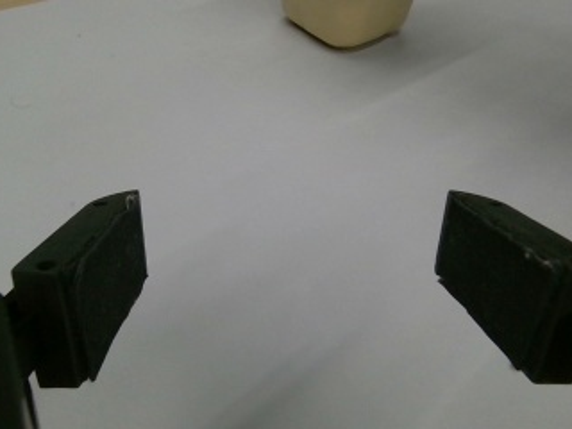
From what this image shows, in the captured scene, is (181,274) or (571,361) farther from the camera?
(181,274)

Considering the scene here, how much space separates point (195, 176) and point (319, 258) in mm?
80

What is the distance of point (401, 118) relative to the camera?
25.5 centimetres

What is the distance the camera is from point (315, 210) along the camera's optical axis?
0.200 m

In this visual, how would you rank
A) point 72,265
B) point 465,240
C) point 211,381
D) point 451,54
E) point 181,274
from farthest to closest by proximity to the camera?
1. point 451,54
2. point 181,274
3. point 211,381
4. point 465,240
5. point 72,265

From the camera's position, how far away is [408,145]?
239mm

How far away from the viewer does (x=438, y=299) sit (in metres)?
0.175

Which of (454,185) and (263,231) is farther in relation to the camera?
(454,185)

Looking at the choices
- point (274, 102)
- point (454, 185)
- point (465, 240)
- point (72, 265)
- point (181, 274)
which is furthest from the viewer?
point (274, 102)

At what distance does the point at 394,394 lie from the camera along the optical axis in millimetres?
147

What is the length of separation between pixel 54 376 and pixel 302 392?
96mm

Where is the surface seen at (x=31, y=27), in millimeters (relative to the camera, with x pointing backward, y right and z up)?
(-287, -196, 144)

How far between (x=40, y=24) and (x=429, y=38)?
0.313m

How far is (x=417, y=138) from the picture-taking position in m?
0.244

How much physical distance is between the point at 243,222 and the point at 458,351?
0.109 meters

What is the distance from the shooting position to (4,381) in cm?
5.0

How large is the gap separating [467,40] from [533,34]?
0.068 metres

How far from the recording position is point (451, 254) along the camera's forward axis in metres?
0.098

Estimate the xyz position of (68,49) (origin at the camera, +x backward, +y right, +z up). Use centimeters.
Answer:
(-27.3, -15.8, 12.0)

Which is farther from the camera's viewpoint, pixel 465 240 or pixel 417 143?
pixel 417 143

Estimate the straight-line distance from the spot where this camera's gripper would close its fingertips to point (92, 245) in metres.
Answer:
0.052

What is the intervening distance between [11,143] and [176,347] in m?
0.156

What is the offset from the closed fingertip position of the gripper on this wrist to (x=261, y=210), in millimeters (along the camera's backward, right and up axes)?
(-89, -12, -2)

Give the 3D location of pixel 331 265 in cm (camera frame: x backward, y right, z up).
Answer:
(-18.0, 2.1, -2.3)

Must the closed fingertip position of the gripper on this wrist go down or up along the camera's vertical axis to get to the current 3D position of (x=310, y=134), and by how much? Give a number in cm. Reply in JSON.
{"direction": "up", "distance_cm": 4.4}

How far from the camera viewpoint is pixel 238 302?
0.539ft

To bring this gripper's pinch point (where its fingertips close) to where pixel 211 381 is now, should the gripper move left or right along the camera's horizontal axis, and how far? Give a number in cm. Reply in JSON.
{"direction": "left", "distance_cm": 2.8}
